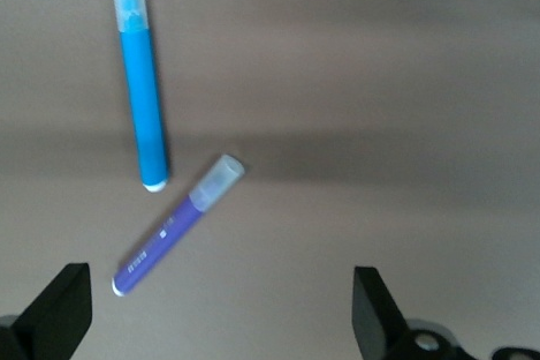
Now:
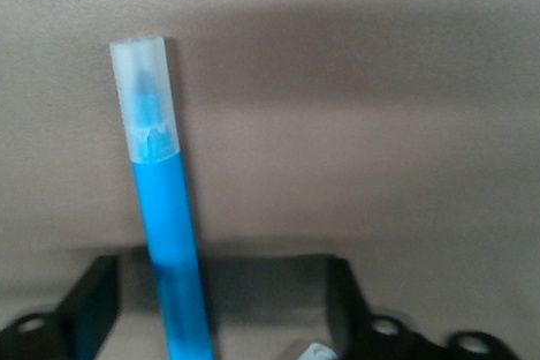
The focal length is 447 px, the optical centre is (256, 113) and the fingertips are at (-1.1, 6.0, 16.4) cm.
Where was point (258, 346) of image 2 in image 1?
[194, 162]
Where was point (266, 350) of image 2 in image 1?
[199, 163]
